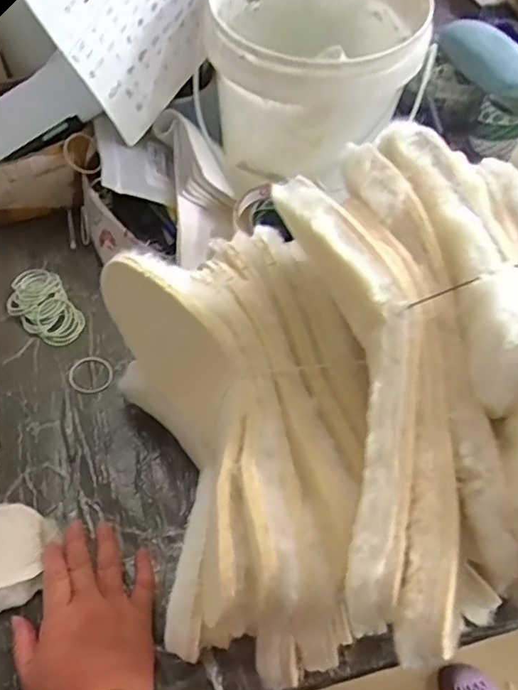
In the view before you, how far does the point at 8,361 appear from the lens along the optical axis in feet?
1.82

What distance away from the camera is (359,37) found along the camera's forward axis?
2.138ft

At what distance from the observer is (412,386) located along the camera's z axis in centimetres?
27.8

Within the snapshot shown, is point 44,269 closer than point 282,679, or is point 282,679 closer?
point 282,679

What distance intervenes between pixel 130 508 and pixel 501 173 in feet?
1.25

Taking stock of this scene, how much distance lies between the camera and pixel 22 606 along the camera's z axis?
419 mm

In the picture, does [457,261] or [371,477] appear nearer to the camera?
[371,477]

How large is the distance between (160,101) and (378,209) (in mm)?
347

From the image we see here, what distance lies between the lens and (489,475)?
26.3 cm

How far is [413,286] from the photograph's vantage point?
29.7cm

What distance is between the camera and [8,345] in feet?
1.85

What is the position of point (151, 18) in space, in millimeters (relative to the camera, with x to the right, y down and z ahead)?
(-104, -313, 553)

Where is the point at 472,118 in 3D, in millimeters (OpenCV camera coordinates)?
(261, -277, 723)

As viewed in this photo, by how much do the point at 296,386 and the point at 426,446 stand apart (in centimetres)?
11.9

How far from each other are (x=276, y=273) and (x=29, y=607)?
0.33 m

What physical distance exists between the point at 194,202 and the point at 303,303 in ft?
0.79

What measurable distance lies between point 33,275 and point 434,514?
19.44 inches

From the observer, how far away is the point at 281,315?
0.40 metres

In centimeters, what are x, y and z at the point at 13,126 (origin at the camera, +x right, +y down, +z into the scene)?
(-26.1, -23.1, 59.4)

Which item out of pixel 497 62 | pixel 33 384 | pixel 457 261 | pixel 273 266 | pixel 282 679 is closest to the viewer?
pixel 457 261

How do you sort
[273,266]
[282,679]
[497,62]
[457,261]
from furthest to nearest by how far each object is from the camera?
1. [497,62]
2. [273,266]
3. [282,679]
4. [457,261]

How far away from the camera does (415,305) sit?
11.43 inches
